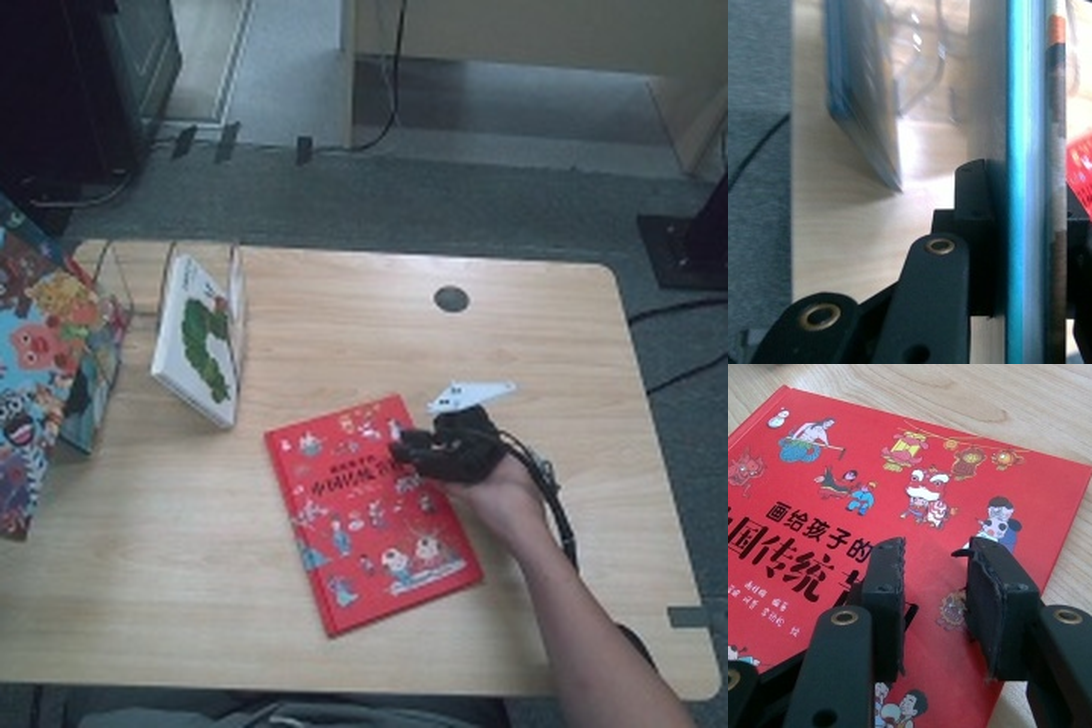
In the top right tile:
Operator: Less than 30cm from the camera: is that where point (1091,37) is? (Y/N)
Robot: N
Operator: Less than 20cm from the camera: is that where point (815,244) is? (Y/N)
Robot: N
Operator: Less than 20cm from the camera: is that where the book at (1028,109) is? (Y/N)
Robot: Y
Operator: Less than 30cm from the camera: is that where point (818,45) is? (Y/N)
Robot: N
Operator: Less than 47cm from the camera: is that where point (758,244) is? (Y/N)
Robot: N
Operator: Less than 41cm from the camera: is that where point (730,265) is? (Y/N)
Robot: N
